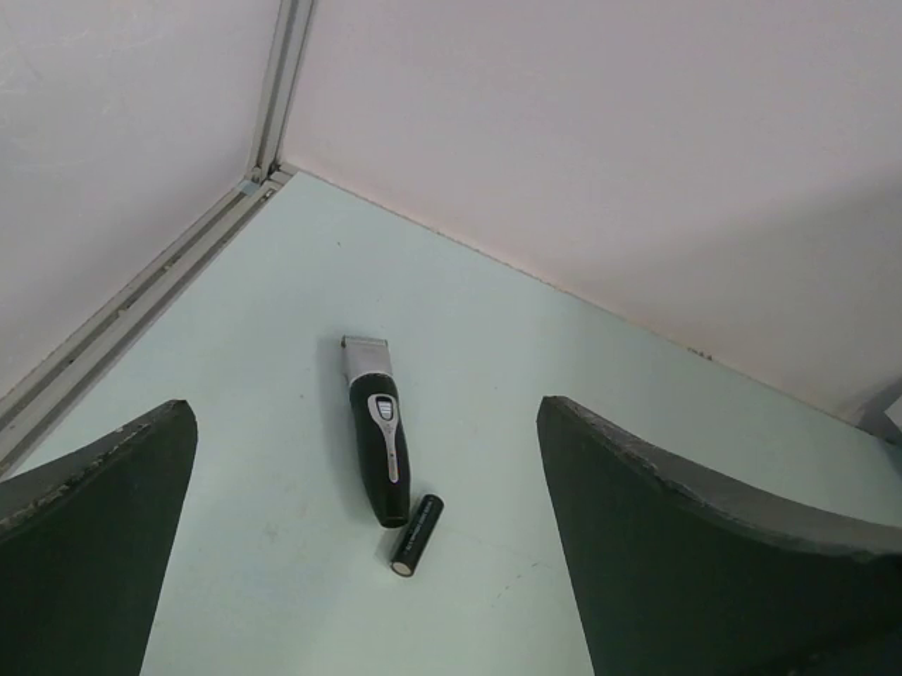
1. Under 25 cm from my fingertips to the short black cylinder seen at (422,521)? Answer in JSON.
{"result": false}
